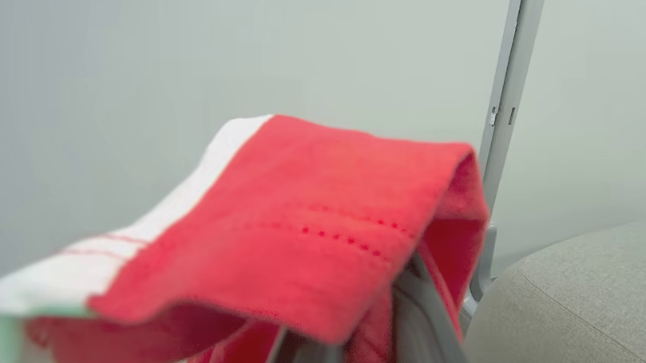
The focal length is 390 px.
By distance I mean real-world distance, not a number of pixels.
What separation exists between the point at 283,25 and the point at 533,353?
1.691ft

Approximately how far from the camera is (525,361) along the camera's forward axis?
454mm

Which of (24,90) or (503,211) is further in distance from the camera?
(503,211)

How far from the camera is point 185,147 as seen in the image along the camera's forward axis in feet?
1.692

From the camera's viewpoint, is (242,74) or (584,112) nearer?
(242,74)

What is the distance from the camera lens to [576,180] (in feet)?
2.975

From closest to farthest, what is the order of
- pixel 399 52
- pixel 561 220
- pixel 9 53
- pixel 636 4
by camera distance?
1. pixel 9 53
2. pixel 399 52
3. pixel 636 4
4. pixel 561 220

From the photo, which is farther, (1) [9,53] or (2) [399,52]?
(2) [399,52]

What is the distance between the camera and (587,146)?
2.878 feet

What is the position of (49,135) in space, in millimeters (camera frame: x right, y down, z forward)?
(-301, -51, 450)

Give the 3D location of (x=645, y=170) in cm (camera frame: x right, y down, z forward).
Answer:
(92.8, -3.5, 103.3)

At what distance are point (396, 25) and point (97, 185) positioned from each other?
1.493 feet

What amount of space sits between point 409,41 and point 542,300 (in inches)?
16.28

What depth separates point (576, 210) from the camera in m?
0.959

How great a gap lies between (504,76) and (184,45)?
21.71 inches

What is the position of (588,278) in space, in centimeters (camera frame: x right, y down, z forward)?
(33.7, 12.3, 46.1)

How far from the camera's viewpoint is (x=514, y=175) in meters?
0.807

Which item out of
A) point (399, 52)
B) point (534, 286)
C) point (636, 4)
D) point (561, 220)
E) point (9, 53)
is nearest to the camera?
point (9, 53)

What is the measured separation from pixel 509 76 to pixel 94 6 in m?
0.654

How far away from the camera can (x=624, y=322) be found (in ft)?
1.291

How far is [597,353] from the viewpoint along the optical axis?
0.388 metres

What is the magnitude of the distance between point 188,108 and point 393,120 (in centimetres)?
31.1

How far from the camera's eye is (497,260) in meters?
0.897
